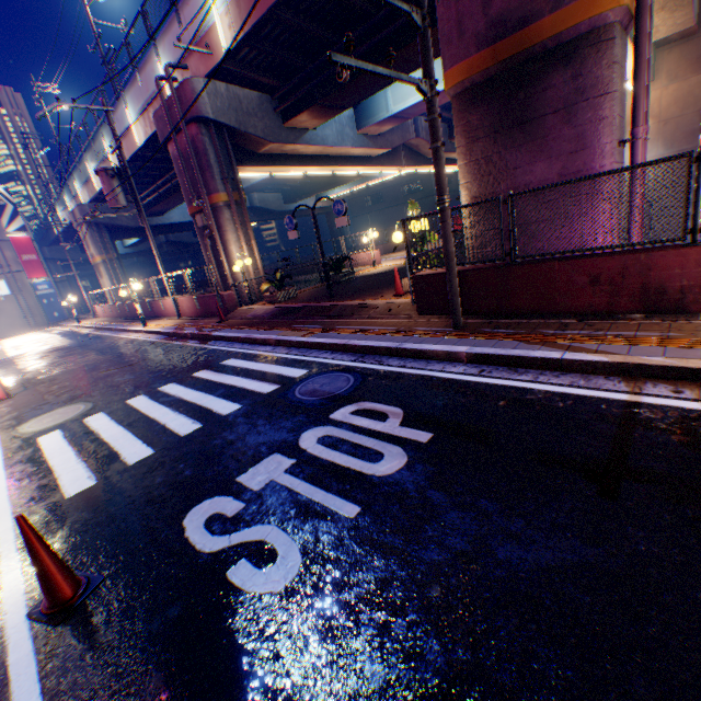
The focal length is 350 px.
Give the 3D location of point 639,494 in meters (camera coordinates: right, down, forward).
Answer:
(2.23, 1.11, 2.71)

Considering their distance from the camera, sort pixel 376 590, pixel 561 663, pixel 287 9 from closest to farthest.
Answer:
pixel 561 663
pixel 376 590
pixel 287 9

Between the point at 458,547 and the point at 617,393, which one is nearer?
the point at 458,547

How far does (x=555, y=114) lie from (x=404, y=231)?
137 inches

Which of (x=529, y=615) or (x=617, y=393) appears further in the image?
(x=617, y=393)

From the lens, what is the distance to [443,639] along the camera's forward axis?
2043 mm

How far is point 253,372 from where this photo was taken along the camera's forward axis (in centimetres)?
763

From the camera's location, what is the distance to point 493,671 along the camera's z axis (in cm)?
185

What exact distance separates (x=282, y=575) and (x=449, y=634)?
1.26 meters

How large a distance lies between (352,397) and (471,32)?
774 centimetres

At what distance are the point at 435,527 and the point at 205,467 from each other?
294 centimetres

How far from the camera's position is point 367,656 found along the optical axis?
204cm

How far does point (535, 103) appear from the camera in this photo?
6.87 meters

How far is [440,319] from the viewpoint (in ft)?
25.8

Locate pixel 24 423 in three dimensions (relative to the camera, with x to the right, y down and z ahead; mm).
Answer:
(-6994, 1563, 7523)

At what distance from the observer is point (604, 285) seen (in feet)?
19.0

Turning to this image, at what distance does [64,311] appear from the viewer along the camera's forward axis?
3947 cm

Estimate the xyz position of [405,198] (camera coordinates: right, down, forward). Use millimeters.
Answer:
(8665, -23764, 54906)

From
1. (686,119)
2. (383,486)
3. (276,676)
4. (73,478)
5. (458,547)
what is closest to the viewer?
(276,676)

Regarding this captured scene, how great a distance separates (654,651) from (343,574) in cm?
179

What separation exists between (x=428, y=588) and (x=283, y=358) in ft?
21.0

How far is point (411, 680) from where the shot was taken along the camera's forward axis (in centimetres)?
189
